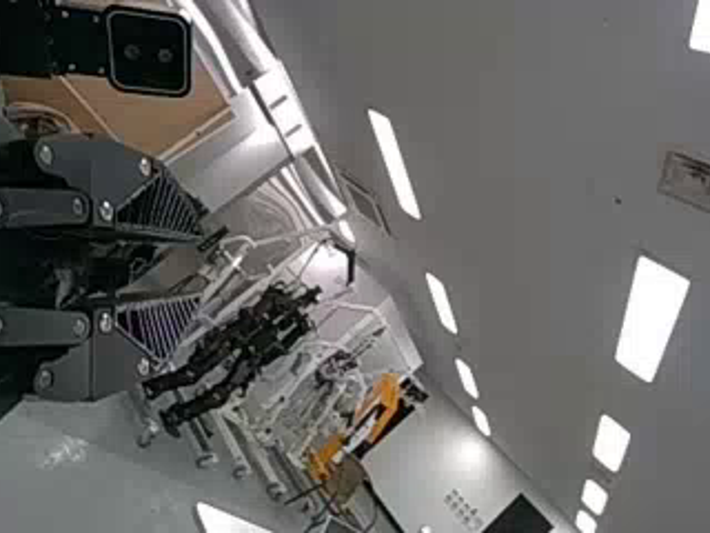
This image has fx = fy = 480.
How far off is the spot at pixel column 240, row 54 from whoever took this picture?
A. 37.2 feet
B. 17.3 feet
B.
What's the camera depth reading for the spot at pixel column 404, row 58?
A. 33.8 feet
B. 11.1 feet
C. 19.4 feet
B.
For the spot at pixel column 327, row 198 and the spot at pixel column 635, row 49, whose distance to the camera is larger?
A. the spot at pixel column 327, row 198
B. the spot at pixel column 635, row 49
A.
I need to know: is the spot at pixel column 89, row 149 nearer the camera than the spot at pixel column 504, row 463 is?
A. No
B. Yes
B.
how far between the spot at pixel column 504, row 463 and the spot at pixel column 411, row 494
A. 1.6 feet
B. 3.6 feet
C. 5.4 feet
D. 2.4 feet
C.
